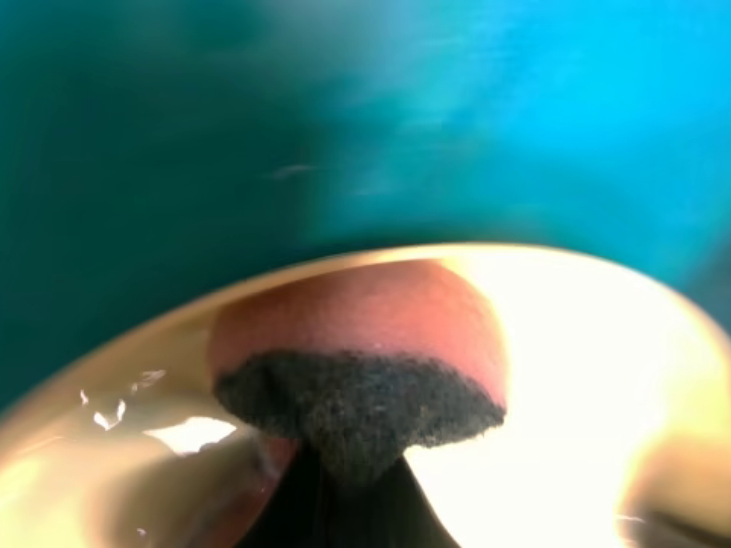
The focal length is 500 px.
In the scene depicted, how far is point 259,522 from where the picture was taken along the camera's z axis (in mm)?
60

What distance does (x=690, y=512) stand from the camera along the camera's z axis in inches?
5.21

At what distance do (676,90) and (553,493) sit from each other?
10.2 cm

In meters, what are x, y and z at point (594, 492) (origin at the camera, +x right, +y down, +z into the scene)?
(0.062, 0.059, 0.136)

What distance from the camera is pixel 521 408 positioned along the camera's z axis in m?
0.119

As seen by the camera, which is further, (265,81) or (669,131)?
(669,131)

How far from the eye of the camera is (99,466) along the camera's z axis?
0.327ft

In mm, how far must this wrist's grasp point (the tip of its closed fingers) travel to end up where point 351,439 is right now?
13

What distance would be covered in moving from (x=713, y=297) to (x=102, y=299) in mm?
140

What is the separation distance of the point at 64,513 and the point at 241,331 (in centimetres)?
5.7

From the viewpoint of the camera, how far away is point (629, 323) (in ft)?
0.389

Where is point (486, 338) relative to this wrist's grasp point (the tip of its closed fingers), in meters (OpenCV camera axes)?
(0.029, -0.021, 0.008)

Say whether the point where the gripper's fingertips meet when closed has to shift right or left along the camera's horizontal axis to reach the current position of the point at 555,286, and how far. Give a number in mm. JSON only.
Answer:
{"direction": "right", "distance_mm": 46}

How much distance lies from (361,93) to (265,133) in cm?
1.8

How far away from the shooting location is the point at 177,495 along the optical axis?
0.106 meters

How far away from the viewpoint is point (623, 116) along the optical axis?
0.329 feet

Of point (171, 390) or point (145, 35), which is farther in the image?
point (171, 390)

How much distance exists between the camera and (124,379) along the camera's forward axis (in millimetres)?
95

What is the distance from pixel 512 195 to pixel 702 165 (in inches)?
1.80

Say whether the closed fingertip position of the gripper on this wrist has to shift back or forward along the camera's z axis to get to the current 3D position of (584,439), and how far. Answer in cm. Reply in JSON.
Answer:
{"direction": "forward", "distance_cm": 3.4}

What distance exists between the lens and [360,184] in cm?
9.4

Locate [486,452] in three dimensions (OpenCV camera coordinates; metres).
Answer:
(0.030, 0.044, 0.123)

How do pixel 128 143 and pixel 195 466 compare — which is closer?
pixel 128 143

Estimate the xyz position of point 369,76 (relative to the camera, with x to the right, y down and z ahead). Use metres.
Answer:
(0.001, -0.035, 0.087)
